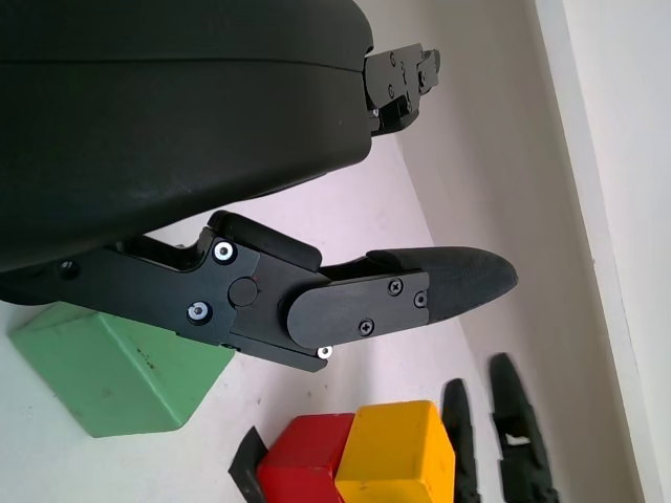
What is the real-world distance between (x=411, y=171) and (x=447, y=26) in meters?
0.191

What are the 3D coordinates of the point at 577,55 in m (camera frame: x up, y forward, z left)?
(0.226, 0.477, -0.284)

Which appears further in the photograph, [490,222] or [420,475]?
[490,222]

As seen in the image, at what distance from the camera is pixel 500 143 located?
55.2 centimetres

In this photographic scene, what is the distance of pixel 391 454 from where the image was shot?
0.629 ft

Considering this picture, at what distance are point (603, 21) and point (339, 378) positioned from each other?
1.589 ft

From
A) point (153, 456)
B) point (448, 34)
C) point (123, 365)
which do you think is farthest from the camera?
point (448, 34)

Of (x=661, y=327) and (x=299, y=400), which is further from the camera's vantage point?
(x=661, y=327)

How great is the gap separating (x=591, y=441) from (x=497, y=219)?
0.446m

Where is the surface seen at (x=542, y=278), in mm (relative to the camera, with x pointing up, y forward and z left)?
(-46, 614, -312)

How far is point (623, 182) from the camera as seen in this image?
1.695 feet

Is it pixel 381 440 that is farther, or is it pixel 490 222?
pixel 490 222

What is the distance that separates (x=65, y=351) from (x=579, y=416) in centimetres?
80.0

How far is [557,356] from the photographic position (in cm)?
66.0

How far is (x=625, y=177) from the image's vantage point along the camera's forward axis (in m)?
0.514

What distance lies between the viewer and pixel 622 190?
0.520m

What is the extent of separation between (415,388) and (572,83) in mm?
404

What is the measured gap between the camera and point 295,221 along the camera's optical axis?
31.4cm

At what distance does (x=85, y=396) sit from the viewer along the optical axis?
0.130 meters

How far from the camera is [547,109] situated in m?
0.519

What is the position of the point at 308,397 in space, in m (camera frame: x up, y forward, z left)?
(-0.098, 0.269, 0.017)

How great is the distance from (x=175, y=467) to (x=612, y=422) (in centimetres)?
76.5

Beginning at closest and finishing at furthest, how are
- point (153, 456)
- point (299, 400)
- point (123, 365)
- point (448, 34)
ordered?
point (123, 365), point (153, 456), point (299, 400), point (448, 34)
